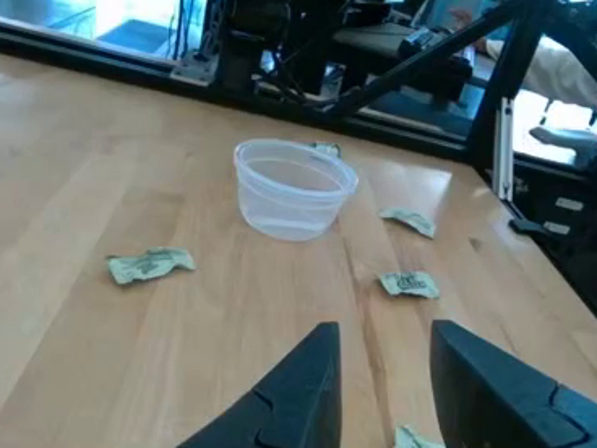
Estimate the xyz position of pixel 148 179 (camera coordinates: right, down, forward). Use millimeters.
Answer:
(-132, -39, 478)

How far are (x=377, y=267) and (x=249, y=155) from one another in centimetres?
14.6

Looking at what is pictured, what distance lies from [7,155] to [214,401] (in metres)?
0.31

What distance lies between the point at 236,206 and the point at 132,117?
20.9cm

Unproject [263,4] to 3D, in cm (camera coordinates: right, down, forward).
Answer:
(-4.2, -27.4, 67.1)

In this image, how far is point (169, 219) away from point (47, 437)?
21.3cm

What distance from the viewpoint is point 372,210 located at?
541 millimetres

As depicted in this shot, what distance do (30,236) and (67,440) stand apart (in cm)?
17.2

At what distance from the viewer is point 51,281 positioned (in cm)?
32.5

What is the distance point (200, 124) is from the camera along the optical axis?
0.64 m

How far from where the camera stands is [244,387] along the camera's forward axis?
0.28 m

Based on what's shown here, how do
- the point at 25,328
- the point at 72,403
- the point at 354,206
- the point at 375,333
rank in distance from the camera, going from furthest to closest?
the point at 354,206 > the point at 375,333 > the point at 25,328 > the point at 72,403

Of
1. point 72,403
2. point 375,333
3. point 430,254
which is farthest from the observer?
point 430,254

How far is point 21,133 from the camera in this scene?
49.5 cm

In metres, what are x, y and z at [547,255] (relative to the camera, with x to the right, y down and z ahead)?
(0.274, 0.035, 0.558)

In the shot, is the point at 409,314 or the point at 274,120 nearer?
the point at 409,314

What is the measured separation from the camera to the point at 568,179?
0.80 m

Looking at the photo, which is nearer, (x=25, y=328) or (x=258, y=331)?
(x=25, y=328)

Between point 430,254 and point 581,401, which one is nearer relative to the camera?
point 581,401

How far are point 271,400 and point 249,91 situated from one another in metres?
0.70

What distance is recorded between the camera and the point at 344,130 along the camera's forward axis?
0.76 m

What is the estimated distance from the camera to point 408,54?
1105 millimetres

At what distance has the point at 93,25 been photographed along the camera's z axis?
3326 mm
